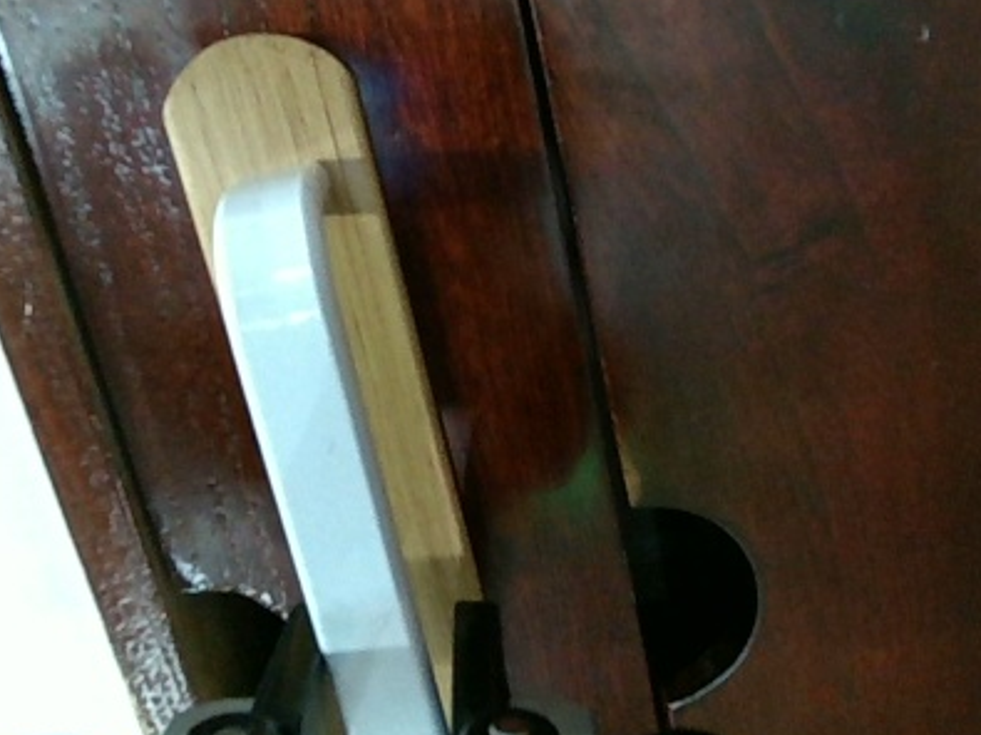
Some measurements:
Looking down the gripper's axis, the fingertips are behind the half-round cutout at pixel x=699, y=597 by 0.009m.
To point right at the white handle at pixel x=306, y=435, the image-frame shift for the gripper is up.
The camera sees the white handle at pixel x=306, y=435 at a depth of 0.129m.
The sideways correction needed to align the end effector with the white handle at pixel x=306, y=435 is 0.008m to the left.
